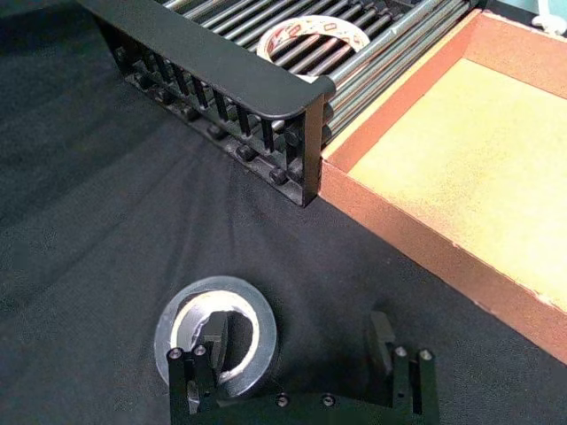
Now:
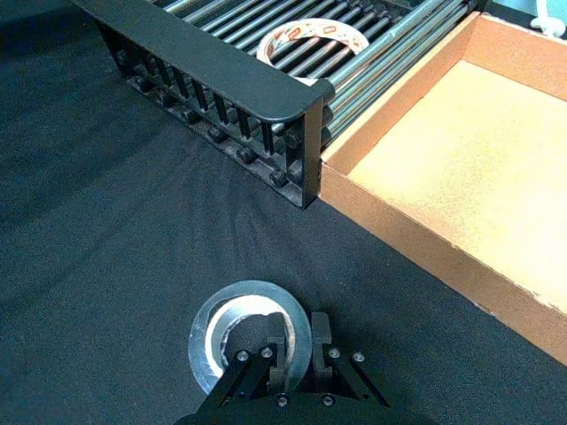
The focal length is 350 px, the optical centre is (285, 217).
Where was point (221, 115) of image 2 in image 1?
[220, 112]
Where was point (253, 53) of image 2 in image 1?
[254, 50]
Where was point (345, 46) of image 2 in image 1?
[346, 43]
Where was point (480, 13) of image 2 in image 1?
[481, 11]
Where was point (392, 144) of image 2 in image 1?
[392, 142]
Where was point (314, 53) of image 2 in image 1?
[314, 50]
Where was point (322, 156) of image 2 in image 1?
[322, 153]
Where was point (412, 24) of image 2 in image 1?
[413, 21]
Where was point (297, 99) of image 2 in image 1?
[298, 96]
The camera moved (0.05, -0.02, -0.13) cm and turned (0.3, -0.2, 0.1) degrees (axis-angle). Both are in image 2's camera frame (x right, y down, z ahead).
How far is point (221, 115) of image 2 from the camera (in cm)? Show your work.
Match in image 1: (220, 112)
Lens distortion: small
With the camera's turn undone = (220, 112) rotated by (-0.3, 0.2, -0.1) degrees = (221, 114)
Shift in y = 114 − 115 = -1 px, too small to triangulate
Estimated depth ≈ 24.1 cm
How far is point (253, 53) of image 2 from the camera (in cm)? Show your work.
Match in image 1: (254, 50)
Lens distortion: small
With the camera's turn undone = (254, 50) rotated by (-0.3, 0.2, -0.1) degrees = (255, 52)
Shift in x = 255 − 253 = 2 px, too small to triangulate
Estimated depth ≈ 30.6 cm
